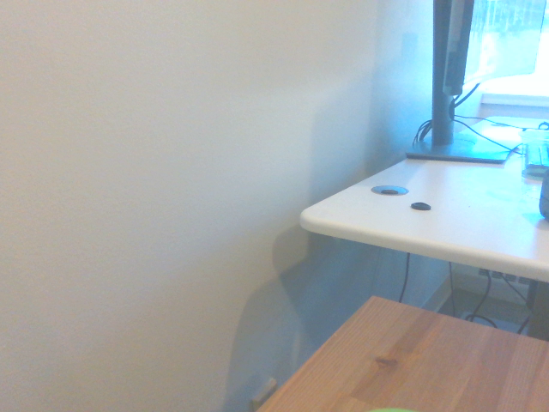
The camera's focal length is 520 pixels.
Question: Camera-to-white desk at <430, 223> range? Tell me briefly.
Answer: Roughly 77.5 cm.

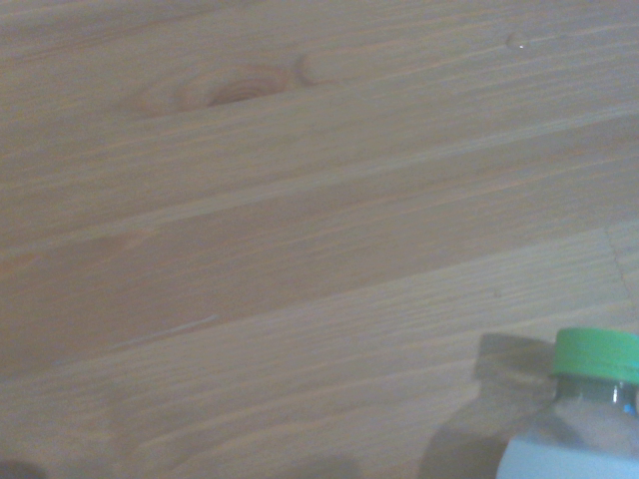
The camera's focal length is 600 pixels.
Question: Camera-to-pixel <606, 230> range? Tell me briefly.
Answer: Roughly 27.3 cm.

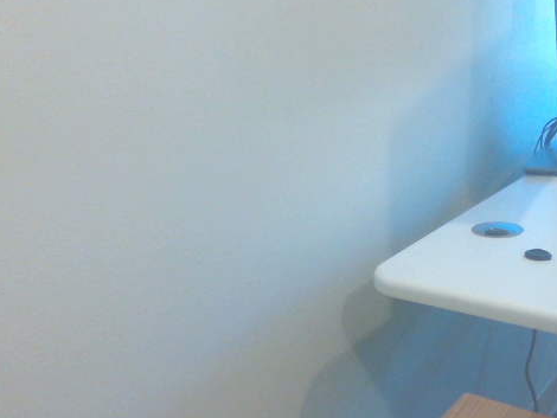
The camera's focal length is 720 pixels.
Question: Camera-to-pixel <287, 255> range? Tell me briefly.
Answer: Roughly 82.1 cm.

